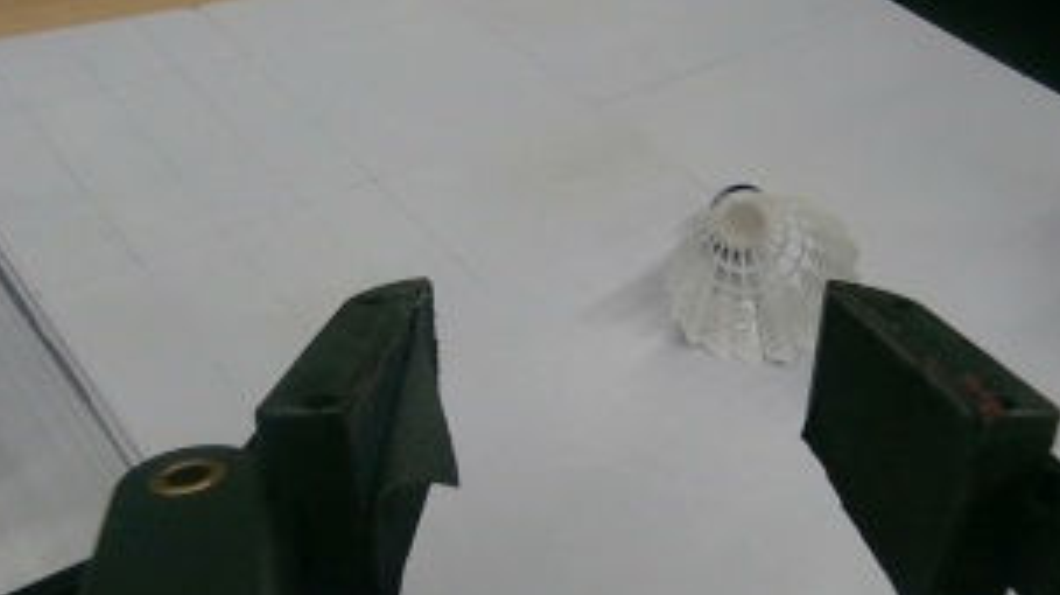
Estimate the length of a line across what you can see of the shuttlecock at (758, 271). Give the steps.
Physical size ≈ 6.1 cm
Endpoints: (711, 352), (799, 201)
Size in the image = √((799 - 711)² + (352 - 201)²) = 175 px
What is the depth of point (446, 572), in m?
0.200
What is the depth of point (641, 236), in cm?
30.6
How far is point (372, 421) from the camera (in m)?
0.084
